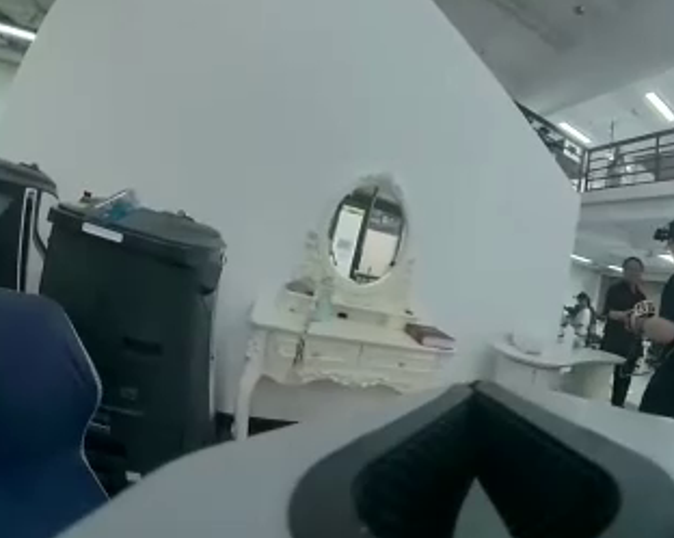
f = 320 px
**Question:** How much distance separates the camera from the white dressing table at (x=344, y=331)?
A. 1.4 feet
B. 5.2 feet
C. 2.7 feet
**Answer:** B

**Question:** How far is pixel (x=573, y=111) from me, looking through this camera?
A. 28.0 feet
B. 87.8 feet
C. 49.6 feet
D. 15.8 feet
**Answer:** D

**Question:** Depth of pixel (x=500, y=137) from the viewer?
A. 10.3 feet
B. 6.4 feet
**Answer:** B

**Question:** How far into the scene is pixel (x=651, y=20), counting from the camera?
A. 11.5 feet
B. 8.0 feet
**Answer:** B

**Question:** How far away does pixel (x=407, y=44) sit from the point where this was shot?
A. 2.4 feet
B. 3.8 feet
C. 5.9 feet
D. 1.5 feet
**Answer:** C

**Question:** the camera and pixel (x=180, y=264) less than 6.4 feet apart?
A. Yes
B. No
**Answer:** A

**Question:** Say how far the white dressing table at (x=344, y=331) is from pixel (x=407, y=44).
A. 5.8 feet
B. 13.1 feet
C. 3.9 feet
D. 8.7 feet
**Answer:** A

